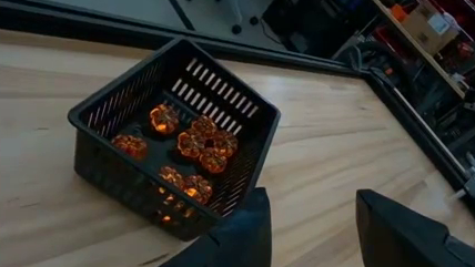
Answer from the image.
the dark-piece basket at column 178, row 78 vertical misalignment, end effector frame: up: 0.3 cm
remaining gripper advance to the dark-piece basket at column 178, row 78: 23.0 cm
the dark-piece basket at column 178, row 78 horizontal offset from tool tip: left: 11.0 cm
